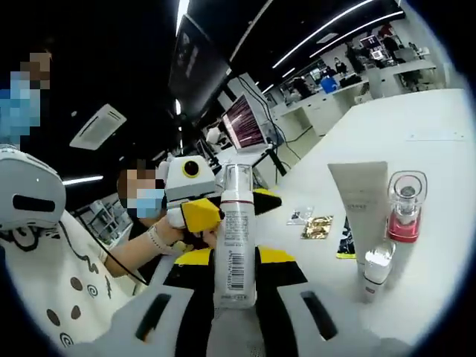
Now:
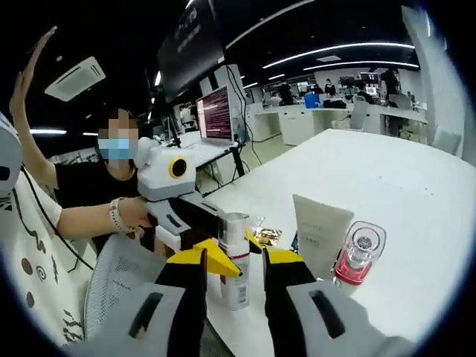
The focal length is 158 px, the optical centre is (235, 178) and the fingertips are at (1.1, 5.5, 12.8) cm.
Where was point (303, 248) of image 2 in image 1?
[352, 219]
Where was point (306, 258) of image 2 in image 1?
[357, 229]
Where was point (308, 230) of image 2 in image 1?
[351, 196]
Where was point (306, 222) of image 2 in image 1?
[346, 188]
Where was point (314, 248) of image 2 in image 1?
[361, 213]
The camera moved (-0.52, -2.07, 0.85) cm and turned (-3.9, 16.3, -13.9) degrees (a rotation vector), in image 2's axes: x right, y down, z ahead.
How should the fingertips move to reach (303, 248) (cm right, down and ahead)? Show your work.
In image 1: (352, 219)
Lens distortion: too large to triangulate
Depth: about 14.7 cm
Right of the camera: about 7.4 cm
Down from the camera: about 7.6 cm
From the fingertips = (right, down, depth) - fingertips = (7.4, 7.6, 14.7) - (1.1, 5.5, 12.8) = (6.3, 2.1, 1.9) cm
Between the fingers? no
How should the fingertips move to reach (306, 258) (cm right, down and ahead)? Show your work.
In image 1: (357, 229)
Lens distortion: too large to triangulate
Depth: about 14.9 cm
Right of the camera: about 8.0 cm
Down from the camera: about 9.0 cm
From the fingertips = (right, down, depth) - fingertips = (8.0, 9.0, 14.9) - (1.1, 5.5, 12.8) = (6.9, 3.5, 2.1) cm
Between the fingers? no
